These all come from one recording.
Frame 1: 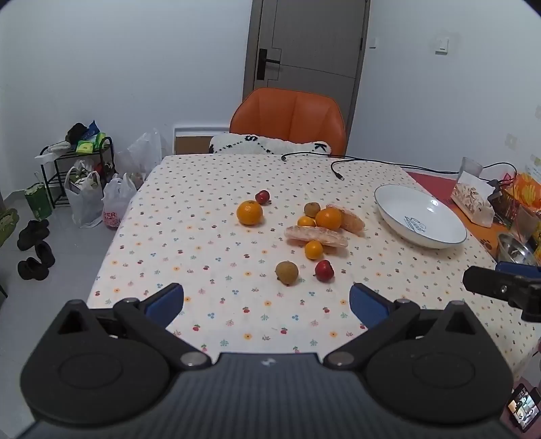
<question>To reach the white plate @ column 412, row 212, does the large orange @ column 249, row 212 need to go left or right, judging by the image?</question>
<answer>right</answer>
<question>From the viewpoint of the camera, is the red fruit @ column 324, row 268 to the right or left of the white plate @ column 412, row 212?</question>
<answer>left</answer>
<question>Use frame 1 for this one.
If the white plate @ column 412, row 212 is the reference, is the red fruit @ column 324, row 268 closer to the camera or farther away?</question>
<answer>closer</answer>
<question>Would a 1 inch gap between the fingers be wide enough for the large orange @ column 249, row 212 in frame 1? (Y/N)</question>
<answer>N</answer>
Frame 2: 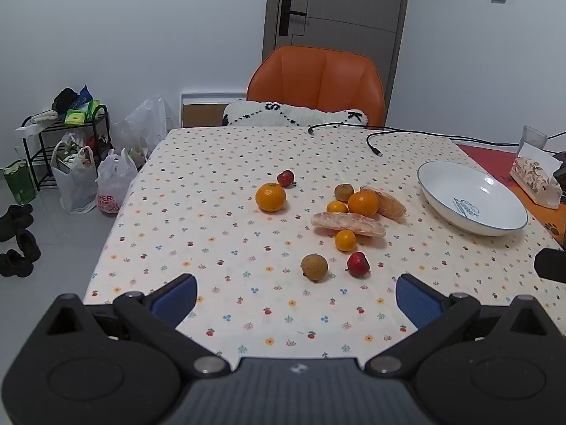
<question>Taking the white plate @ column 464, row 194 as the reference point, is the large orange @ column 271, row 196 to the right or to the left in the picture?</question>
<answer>left</answer>
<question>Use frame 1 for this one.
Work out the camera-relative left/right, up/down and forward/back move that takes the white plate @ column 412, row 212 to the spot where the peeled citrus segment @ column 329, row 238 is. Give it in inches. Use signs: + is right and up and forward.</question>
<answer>[-8.8, -1.8, -5.4]</answer>
